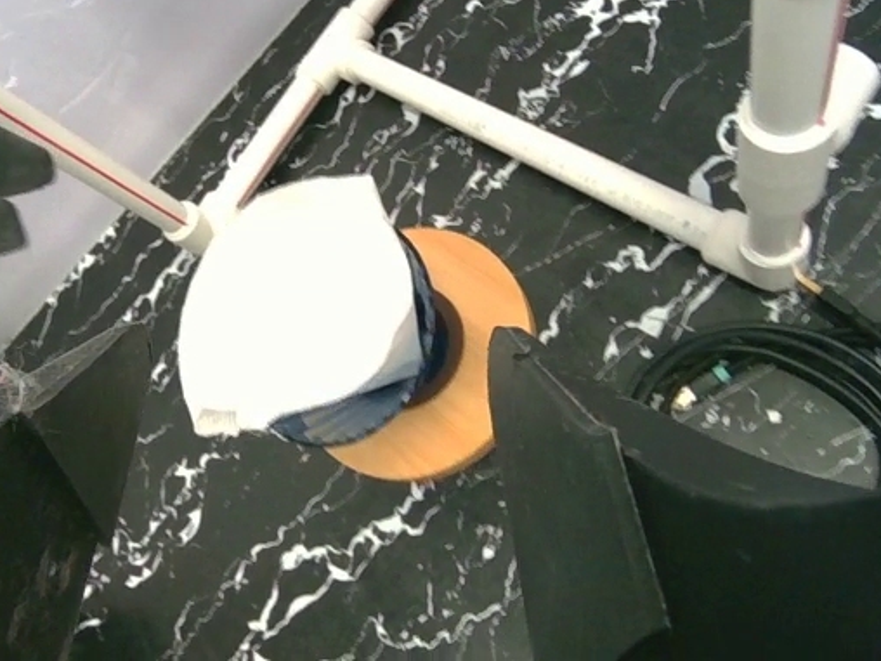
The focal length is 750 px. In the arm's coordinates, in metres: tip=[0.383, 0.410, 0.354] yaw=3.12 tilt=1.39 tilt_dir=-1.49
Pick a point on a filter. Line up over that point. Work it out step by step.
Filter: at (297, 299)
Where the gripper would land: (616, 537)
Error right in the image ~ -0.058 m
Error up in the image ~ 0.057 m
Image right, in the arm's axes = (cos(yaw), sin(yaw)) = (cos(3.12), sin(3.12)) = (-1.000, 0.022)
Image up, in the arm's axes = (-sin(yaw), cos(yaw)) = (-0.022, -1.000)
Move = error right * image right + error up * image up = -0.058 * (-1.000, 0.022) + 0.057 * (-0.022, -1.000) = (0.057, -0.058) m
Target = tip + move = (0.383, 0.410) + (0.057, -0.058) = (0.440, 0.352) m
Length of the move = sqrt(0.057**2 + (-0.058)**2) = 0.081 m
Lined up to begin with (within 0.02 m)? 0.081 >= 0.02, so no
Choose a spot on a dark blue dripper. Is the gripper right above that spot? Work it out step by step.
Dark blue dripper: at (387, 406)
Where the gripper would land: (616, 537)
Error right in the image ~ -0.047 m
Error up in the image ~ 0.029 m
Image right, in the arm's axes = (cos(yaw), sin(yaw)) = (cos(3.12), sin(3.12)) = (-1.000, 0.022)
Image up, in the arm's axes = (-sin(yaw), cos(yaw)) = (-0.022, -1.000)
Move = error right * image right + error up * image up = -0.047 * (-1.000, 0.022) + 0.029 * (-0.022, -1.000) = (0.046, -0.030) m
Target = tip + move = (0.383, 0.410) + (0.046, -0.030) = (0.429, 0.380) m
Length of the move = sqrt(0.046**2 + (-0.030)**2) = 0.055 m
Lined up (within 0.02 m)? 0.055 >= 0.02, so no
